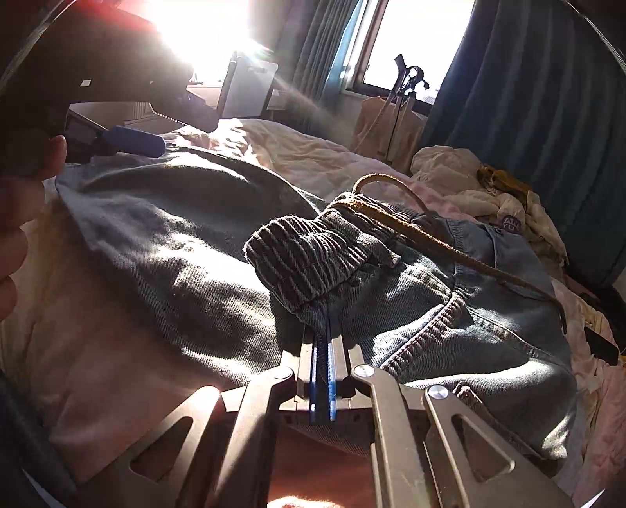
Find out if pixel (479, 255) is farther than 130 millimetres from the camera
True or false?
true
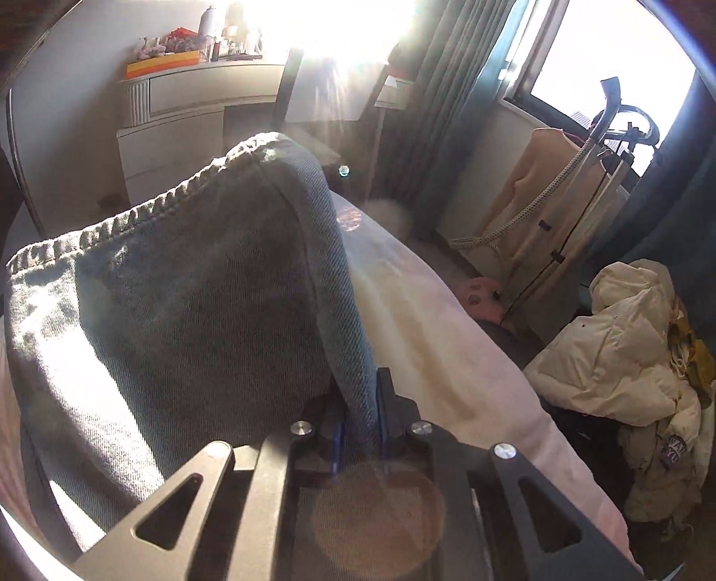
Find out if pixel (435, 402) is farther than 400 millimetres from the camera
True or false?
false
